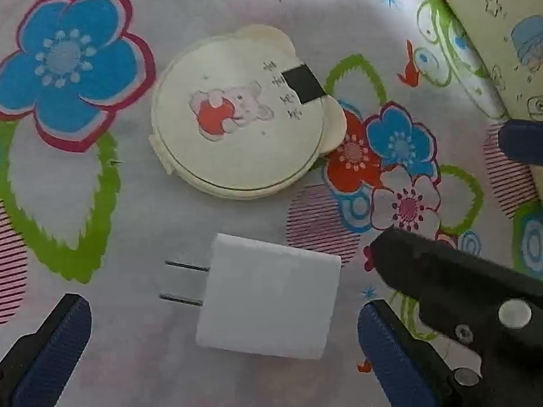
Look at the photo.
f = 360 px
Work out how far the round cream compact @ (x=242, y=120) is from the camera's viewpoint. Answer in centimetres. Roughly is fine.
14 centimetres
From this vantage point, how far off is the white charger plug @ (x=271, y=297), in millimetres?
114 millimetres
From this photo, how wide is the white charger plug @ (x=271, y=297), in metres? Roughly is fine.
0.04 metres
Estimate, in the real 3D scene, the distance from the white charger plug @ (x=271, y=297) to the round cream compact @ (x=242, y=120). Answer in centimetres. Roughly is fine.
7 centimetres
